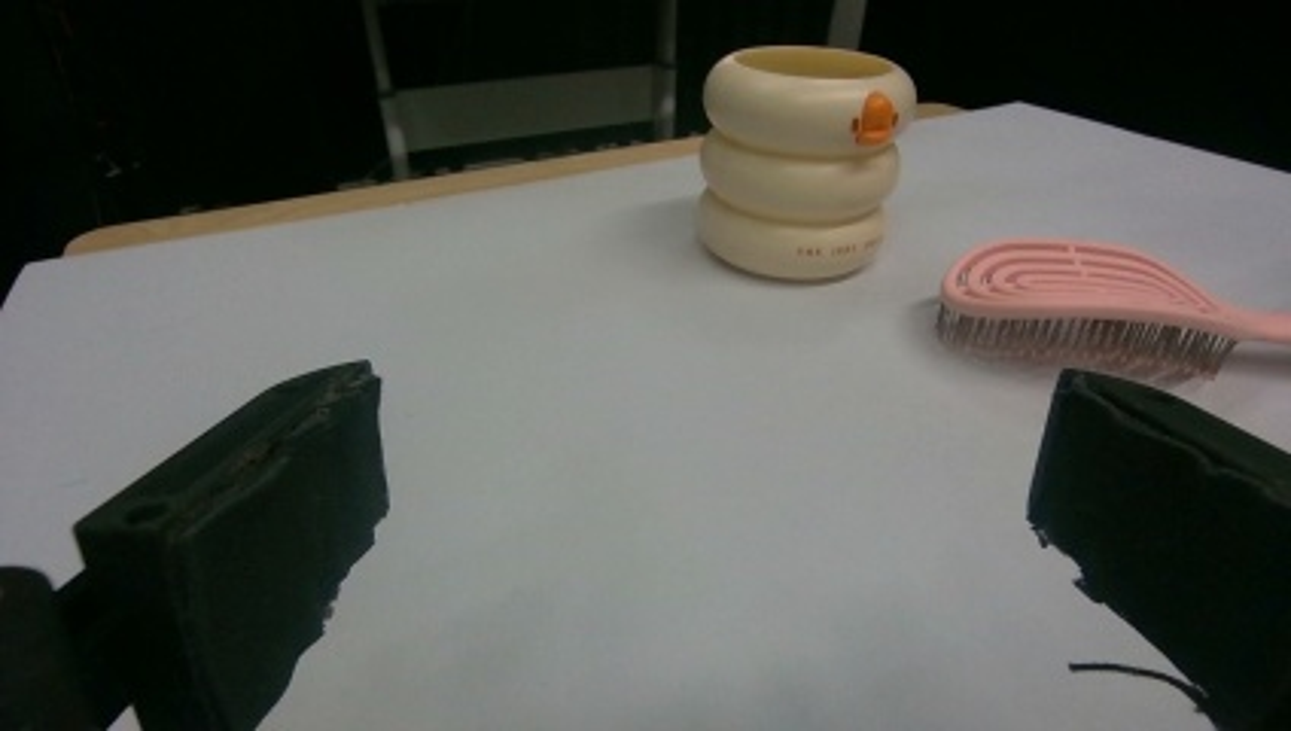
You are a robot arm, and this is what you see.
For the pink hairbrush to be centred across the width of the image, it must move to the left.
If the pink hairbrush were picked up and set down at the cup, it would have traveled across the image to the left.
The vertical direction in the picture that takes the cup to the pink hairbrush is down.
